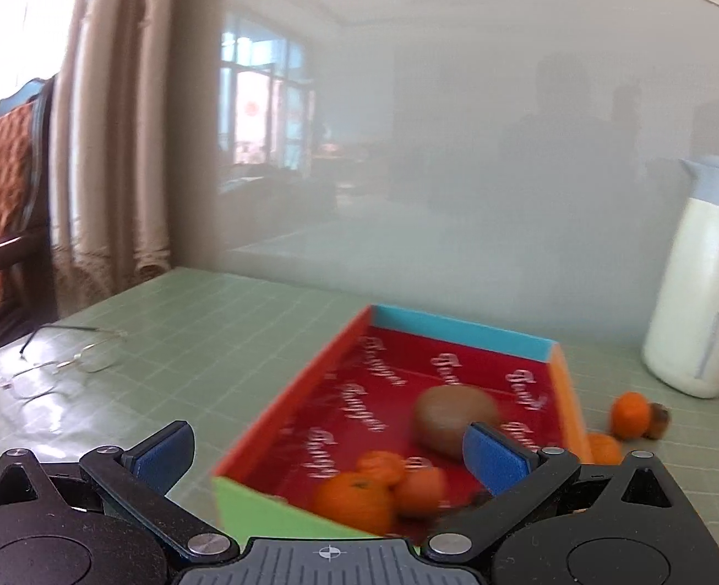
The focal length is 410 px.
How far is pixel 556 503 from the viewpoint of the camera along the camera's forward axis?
7.7cm

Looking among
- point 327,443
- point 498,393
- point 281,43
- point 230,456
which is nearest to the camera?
point 230,456

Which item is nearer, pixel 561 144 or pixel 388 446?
pixel 388 446

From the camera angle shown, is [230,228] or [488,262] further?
[230,228]

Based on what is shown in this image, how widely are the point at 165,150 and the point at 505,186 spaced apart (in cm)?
54.5

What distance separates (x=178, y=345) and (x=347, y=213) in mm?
298

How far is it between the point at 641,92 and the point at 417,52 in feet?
0.979

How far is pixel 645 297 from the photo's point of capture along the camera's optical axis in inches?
17.79

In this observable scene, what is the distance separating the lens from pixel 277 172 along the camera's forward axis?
578mm

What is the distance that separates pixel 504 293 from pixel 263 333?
0.311 m

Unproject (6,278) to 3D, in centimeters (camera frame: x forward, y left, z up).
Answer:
(56.3, 65.5, 4.4)

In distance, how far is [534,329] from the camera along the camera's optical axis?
515mm

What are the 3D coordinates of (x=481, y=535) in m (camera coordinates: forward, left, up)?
(0.061, -0.022, -0.042)

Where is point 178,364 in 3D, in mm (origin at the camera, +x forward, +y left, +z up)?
(334, 159, -61)

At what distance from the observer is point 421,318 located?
346 millimetres

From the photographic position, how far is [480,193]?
49.9cm

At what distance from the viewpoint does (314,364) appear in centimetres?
24.8

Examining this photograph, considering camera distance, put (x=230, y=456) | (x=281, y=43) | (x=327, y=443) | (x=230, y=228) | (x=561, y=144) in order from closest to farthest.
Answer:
(x=230, y=456)
(x=327, y=443)
(x=561, y=144)
(x=281, y=43)
(x=230, y=228)

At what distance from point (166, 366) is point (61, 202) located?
0.414 meters

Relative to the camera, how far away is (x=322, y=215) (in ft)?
1.885

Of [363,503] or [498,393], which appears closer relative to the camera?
[363,503]

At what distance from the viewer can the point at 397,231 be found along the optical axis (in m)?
0.546

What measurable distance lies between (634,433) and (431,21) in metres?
0.518
